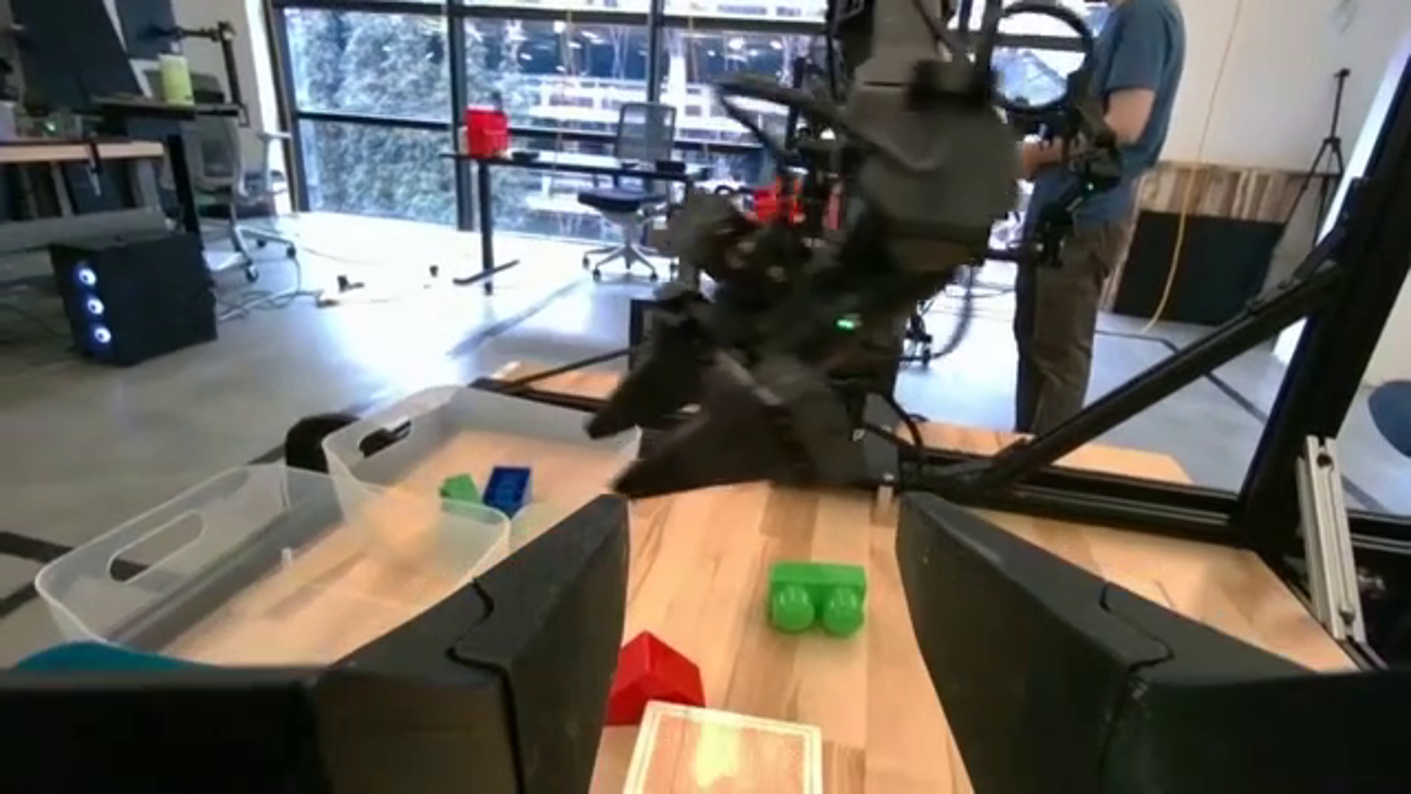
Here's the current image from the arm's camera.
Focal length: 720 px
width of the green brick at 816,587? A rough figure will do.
about 0.04 meters
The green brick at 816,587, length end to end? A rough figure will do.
about 0.06 meters
